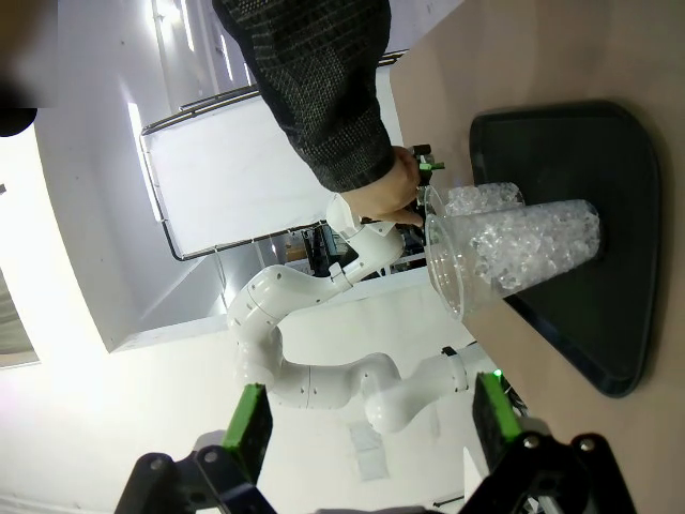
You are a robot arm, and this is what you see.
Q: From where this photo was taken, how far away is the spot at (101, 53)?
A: 2.41 meters
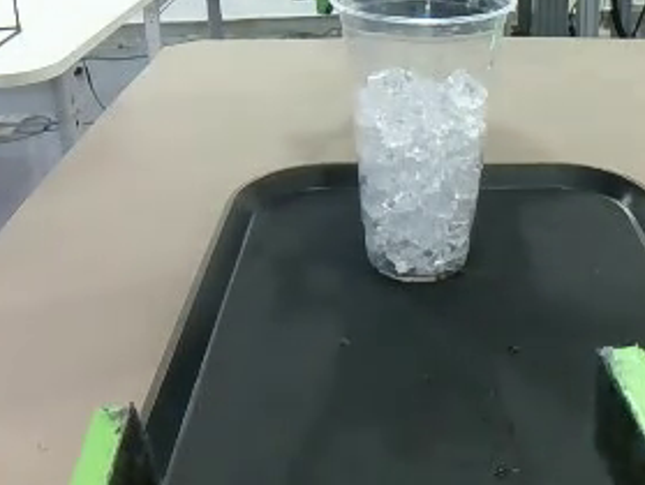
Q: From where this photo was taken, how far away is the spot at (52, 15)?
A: 1.07 meters
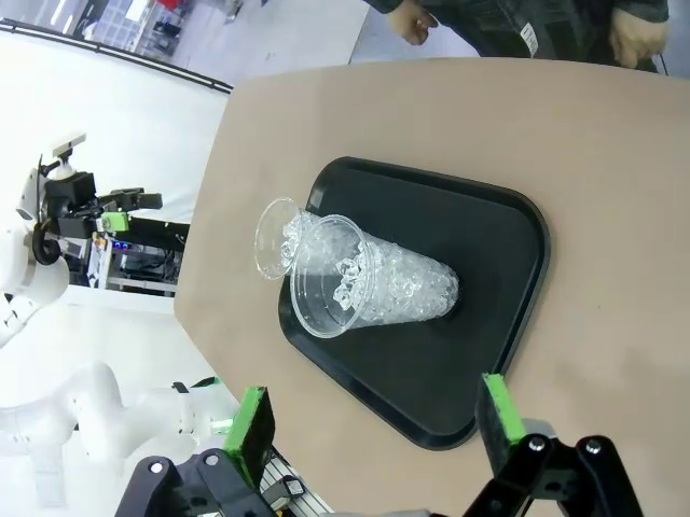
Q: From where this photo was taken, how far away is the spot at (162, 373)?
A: 1.71 meters
